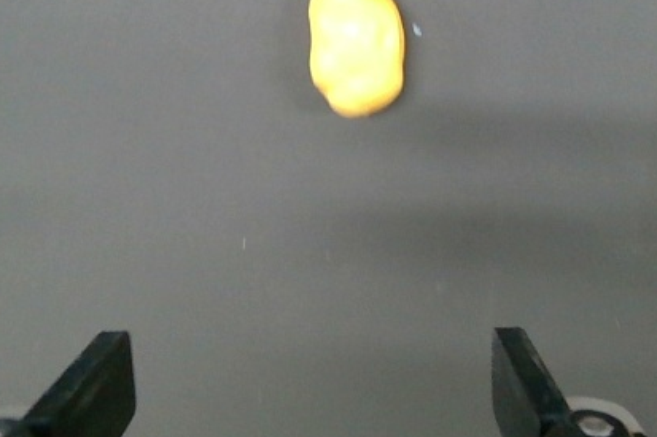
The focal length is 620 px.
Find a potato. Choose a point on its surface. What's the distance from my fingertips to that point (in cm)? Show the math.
Where the fingertips would meet: at (314, 370), depth: about 16.4 cm
Potato: at (357, 46), depth: about 39.7 cm
Ahead = object depth - fingertip depth = 39.7 - 16.4 = 23.3 cm
Right of the fingertips: about 1.3 cm
Down from the fingertips: about -12.0 cm
Total distance = sqrt(ahead^2 + right^2 + down^2) = sqrt(23.3^2 + 1.3^2 + (-12.0)^2) = 26.2 cm
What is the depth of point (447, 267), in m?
0.488
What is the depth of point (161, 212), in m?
0.486
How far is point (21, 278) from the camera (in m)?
0.507
